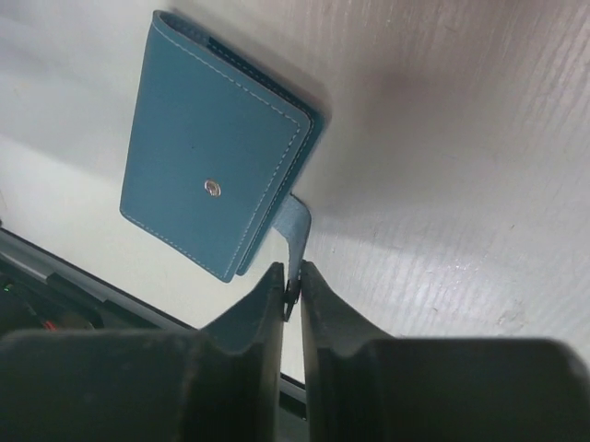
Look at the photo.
(1) Quick one: depth of the surface at (410,158)?
Solution: The picture puts the surface at (410,158) at a depth of 5.1 in.
(2) For this image, determine the depth of the surface at (305,110).
Solution: The distance from the camera to the surface at (305,110) is 5.3 in.
(3) For this image, is the camera closer to the surface at (130,312) or not, when compared with the surface at (261,145)? (yes/no)
Solution: No.
